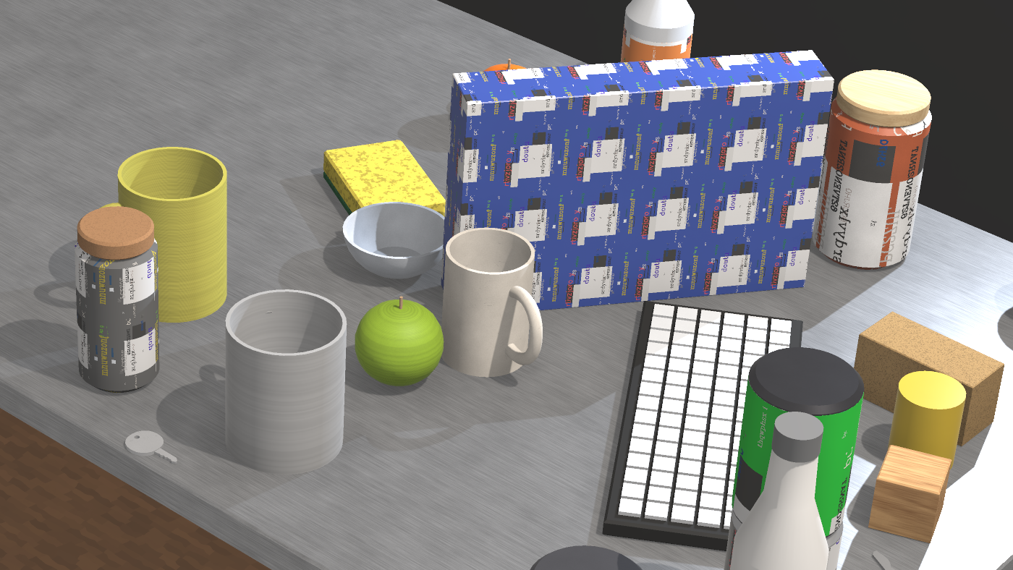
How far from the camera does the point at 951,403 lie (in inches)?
74.80

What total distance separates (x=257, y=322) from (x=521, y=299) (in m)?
0.203

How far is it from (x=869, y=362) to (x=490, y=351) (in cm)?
29.4

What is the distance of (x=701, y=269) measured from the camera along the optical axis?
6.913 feet

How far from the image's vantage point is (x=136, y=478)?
6.223 feet

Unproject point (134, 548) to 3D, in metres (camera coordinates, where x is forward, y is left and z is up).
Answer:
(3.098, 0.449, -0.319)

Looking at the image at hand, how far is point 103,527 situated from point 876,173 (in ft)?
4.414

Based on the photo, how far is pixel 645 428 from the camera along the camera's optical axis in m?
1.929

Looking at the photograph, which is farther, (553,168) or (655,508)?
(553,168)

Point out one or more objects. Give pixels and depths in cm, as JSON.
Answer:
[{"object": "sponge", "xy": [379, 176], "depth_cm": 220.4}, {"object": "jar", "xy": [117, 299], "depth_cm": 190.4}]

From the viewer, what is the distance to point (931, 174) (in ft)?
8.038

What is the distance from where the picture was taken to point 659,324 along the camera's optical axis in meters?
2.052

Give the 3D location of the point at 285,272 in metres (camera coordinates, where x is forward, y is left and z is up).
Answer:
(2.116, 0.182, 0.010)

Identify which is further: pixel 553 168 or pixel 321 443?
pixel 553 168

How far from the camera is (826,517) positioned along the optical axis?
165.9 cm

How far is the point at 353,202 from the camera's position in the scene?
2180 millimetres

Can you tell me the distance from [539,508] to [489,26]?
0.778 meters

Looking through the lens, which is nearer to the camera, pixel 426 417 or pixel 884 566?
pixel 884 566
